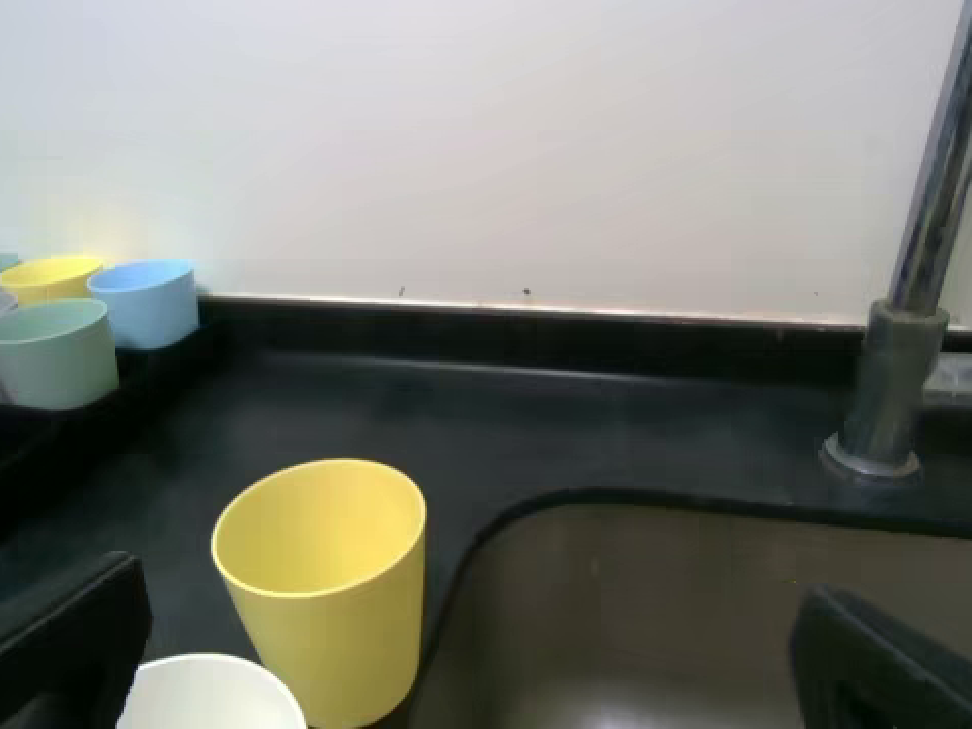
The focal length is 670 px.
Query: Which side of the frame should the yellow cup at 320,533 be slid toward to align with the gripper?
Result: right
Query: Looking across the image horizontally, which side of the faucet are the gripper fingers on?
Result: left
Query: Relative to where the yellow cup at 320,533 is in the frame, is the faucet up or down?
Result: up
